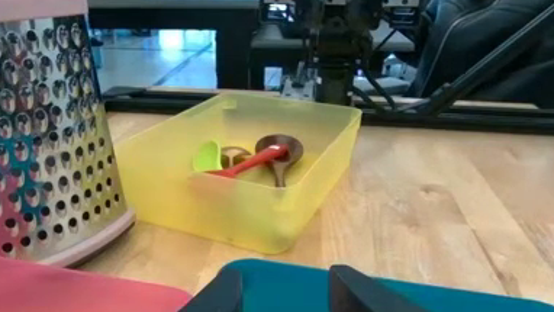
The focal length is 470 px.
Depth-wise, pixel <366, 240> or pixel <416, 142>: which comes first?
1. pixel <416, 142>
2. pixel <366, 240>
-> 2
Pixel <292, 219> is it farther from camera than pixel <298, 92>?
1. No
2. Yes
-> 1
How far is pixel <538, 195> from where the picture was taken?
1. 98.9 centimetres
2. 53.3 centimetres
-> 2
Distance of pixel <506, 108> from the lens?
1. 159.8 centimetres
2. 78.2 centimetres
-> 2
